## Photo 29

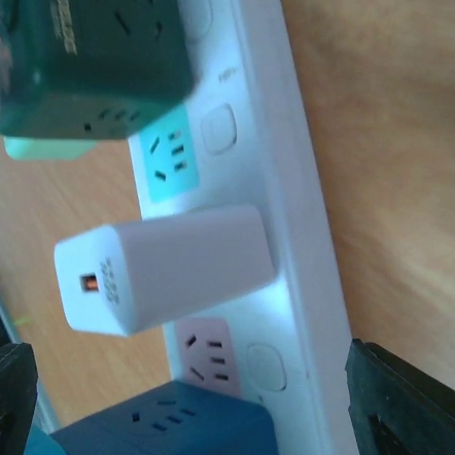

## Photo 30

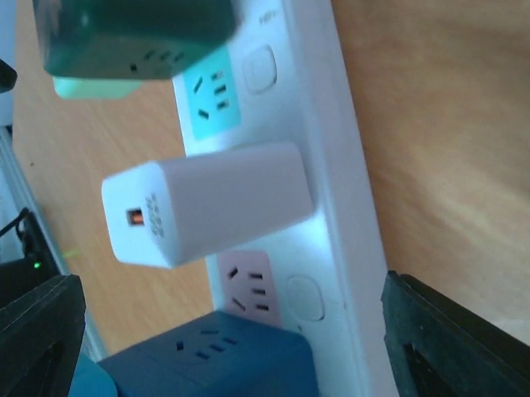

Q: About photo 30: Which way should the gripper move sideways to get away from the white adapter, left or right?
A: Right.
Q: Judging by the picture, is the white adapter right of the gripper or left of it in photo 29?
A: Left.
